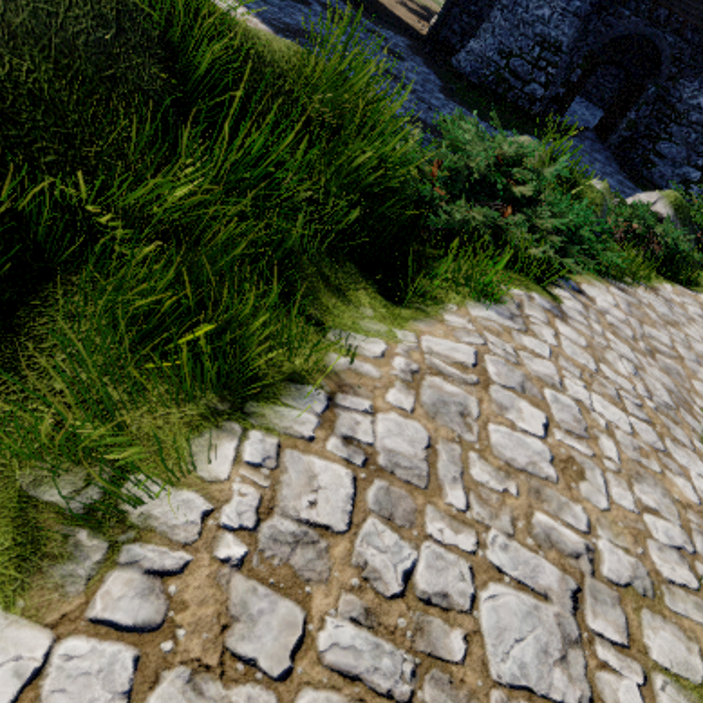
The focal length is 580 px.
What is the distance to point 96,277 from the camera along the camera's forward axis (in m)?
2.81

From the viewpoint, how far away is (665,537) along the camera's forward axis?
334 centimetres

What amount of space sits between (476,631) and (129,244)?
2.49 meters

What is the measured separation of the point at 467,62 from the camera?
24425mm

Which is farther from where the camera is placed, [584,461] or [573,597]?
[584,461]

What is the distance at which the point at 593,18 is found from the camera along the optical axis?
2316 cm

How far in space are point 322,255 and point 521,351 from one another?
1.61 meters

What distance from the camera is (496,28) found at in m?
23.4

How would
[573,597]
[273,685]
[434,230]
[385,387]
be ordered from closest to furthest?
[273,685] → [573,597] → [385,387] → [434,230]

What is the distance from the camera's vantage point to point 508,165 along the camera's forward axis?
690 centimetres

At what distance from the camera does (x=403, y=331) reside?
3.88 meters

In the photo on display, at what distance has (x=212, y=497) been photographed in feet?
7.44

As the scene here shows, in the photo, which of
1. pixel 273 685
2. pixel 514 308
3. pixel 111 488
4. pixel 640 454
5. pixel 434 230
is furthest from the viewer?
pixel 434 230

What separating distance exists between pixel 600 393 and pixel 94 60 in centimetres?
405

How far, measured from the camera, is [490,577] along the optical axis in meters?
2.58

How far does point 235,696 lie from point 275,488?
76 centimetres

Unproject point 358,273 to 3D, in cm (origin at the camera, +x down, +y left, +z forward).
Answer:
(-60, -5, 441)

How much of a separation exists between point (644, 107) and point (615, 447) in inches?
1010

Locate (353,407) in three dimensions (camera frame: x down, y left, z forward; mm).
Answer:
(284, -3, 2959)

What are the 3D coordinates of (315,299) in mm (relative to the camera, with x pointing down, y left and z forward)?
(-347, 245, 3793)

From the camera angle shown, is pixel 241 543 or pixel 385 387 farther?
pixel 385 387

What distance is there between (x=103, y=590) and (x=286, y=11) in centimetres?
2177

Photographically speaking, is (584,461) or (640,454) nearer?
(584,461)
